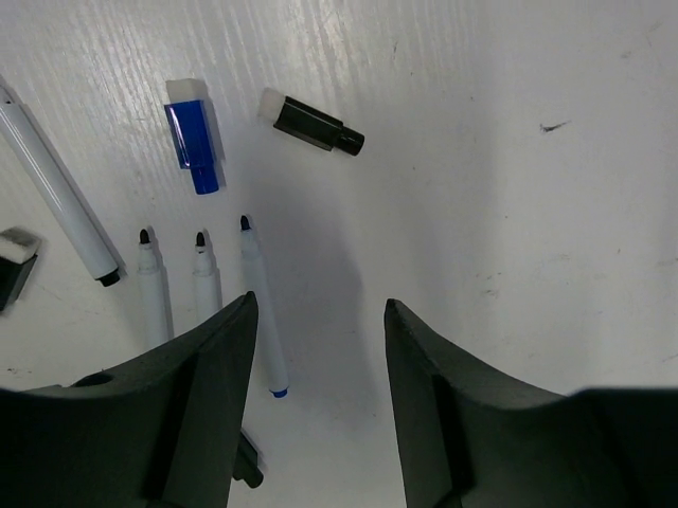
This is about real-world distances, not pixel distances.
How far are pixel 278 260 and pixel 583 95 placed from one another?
147 millimetres

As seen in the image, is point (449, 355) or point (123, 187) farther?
point (123, 187)

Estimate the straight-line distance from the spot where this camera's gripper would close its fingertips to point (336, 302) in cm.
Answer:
4.2

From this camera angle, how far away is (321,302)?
0.620 feet

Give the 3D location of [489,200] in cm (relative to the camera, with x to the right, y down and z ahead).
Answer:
(6.8, -2.5, 18.4)

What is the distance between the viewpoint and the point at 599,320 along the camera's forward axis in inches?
8.65

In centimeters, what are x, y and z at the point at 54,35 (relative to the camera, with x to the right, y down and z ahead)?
(-9.4, -7.4, 13.7)

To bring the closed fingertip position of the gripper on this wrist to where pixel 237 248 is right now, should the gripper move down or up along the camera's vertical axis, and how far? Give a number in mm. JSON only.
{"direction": "up", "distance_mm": 21}

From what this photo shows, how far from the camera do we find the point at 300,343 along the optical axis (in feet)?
0.640

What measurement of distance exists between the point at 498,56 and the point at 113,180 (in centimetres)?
15.7

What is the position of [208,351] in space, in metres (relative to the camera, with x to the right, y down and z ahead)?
(-0.030, 0.022, 0.095)

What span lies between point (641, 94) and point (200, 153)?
0.611 ft

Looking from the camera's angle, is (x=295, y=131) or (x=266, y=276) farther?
(x=266, y=276)

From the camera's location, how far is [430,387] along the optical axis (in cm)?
7.7

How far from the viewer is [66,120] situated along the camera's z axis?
0.480ft

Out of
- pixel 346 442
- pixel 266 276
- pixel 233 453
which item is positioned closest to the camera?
pixel 233 453

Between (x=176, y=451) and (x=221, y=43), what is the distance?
0.132 m

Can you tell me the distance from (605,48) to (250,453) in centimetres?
24.5

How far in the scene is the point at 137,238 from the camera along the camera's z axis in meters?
0.165

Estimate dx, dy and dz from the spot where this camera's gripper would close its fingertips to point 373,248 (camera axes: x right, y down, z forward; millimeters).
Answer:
(22, -21, 34)

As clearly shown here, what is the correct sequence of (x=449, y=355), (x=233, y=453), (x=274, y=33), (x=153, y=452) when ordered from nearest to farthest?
(x=153, y=452) < (x=449, y=355) < (x=233, y=453) < (x=274, y=33)

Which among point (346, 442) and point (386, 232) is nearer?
point (386, 232)

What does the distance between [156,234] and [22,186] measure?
0.161 feet

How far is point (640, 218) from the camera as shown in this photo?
0.658 ft

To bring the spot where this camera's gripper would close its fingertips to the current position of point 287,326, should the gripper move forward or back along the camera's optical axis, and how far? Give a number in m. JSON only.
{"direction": "forward", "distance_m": 0.042}

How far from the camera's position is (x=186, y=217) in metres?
0.165

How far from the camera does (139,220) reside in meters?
0.163
